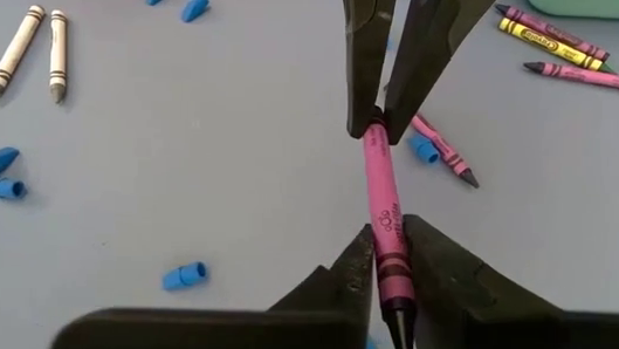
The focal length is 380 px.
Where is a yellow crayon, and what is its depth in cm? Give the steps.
Position in the image: (589, 62)
Endpoints: (500, 22), (610, 72)
Apparent size = sqrt((610 - 500)^2 + (72 - 22)^2) = 121 px
True size ≈ 8.6 cm
Distance from the camera = focal length * true size / apparent size = 380 * 8.6 / 121 = 27.0 cm
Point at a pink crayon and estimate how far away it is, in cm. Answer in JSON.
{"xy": [617, 81], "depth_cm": 26.3}
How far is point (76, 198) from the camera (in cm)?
23.0
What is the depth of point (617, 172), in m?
0.24
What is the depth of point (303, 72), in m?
0.28
